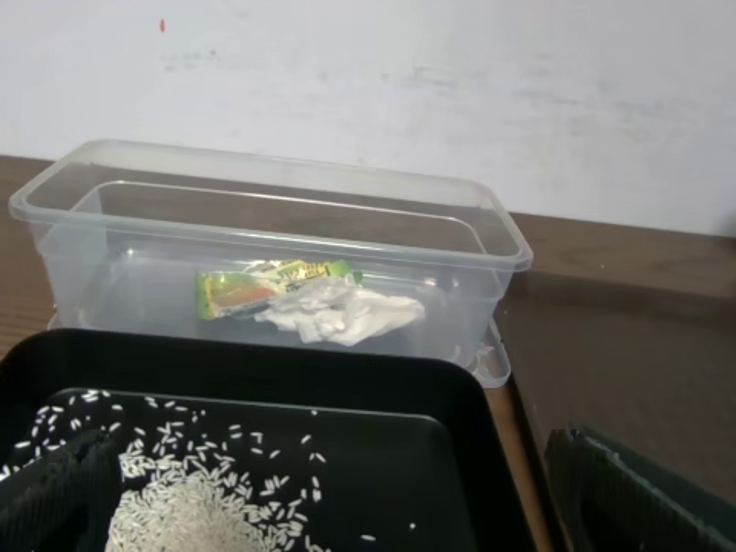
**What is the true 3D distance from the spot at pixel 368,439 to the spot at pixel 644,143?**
50.4 cm

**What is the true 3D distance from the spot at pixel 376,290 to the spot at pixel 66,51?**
45.9 cm

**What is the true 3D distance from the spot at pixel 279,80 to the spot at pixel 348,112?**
8.4 cm

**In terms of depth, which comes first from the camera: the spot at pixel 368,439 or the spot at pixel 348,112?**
the spot at pixel 368,439

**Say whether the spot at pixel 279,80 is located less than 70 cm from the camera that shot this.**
yes

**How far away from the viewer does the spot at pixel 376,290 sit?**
31.6 cm

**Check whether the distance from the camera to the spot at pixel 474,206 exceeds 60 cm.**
no

